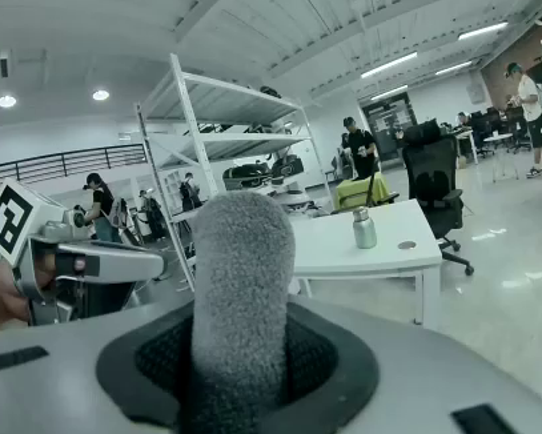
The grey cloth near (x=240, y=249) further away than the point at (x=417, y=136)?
No

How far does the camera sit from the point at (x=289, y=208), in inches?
Approx. 83.2 inches

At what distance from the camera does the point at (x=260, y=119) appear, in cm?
Approx. 244.0 centimetres

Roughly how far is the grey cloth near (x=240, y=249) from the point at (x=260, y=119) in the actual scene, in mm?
Approx. 2698 millimetres

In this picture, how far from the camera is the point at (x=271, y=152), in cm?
Approx. 271.7 centimetres

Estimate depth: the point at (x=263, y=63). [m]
Approx. 2.755 metres

